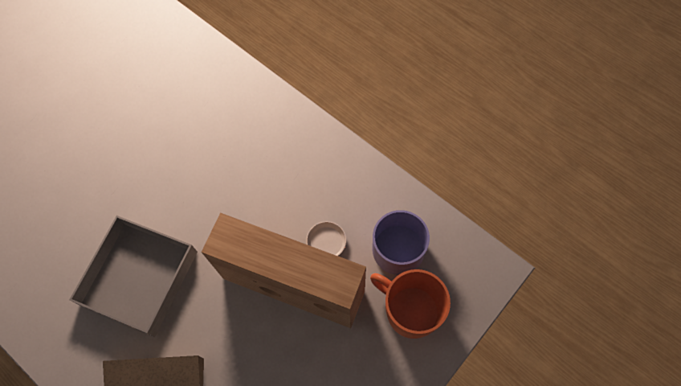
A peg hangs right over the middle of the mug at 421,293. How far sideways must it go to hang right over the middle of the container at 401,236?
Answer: 0.091 m
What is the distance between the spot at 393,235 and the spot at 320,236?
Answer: 0.106 m
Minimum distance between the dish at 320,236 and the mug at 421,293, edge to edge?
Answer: 0.062 m
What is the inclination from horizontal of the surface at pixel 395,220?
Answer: 89 degrees
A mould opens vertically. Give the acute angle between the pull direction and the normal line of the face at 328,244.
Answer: 0 degrees
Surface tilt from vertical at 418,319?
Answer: 90 degrees
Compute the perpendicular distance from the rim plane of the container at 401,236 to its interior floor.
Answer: 0.055 m
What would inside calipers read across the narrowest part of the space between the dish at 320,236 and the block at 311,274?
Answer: 0.018 m
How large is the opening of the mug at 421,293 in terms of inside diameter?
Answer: 0.075 m
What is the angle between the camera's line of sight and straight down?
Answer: 22 degrees
